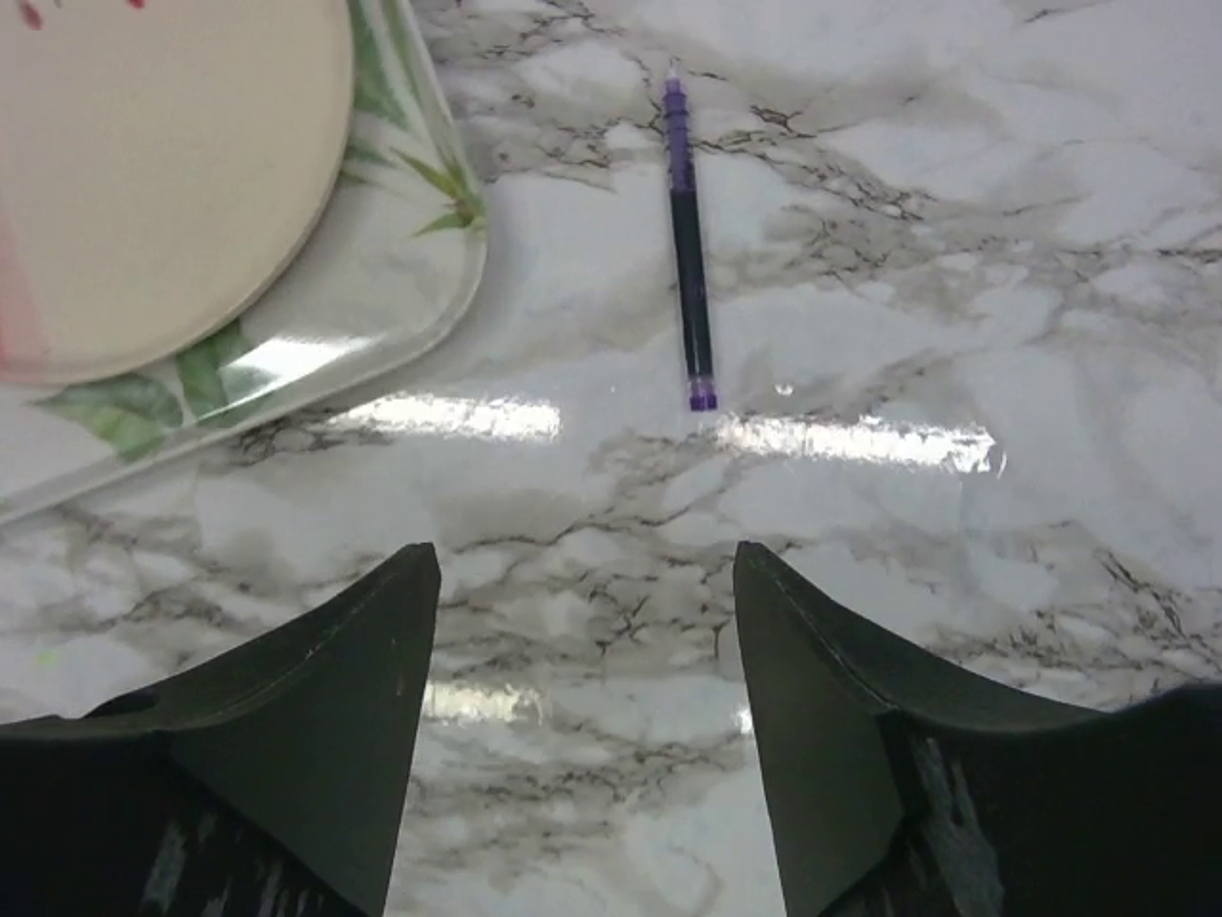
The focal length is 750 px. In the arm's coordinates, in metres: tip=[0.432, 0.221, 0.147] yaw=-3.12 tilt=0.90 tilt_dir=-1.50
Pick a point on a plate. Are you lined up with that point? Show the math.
Plate: at (134, 174)
Going straight down, the gripper lands at: (617, 525)
Gap right in the picture ~ -0.165 m
Gap up in the picture ~ 0.123 m
Picture right, in the arm's axes = (cos(yaw), sin(yaw)) = (cos(-3.12), sin(-3.12)) = (-1.000, -0.022)
Picture up, in the arm's axes = (-sin(yaw), cos(yaw)) = (0.022, -1.000)
Move = gap right * picture right + gap up * picture up = -0.165 * (-1.000, -0.022) + 0.123 * (0.022, -1.000) = (0.168, -0.119) m
Target = tip + move = (0.432, 0.221) + (0.168, -0.119) = (0.600, 0.102) m
Distance to move = sqrt(0.168**2 + (-0.119)**2) = 0.206 m
Lined up (within 0.02 m)? 0.206 >= 0.02, so no
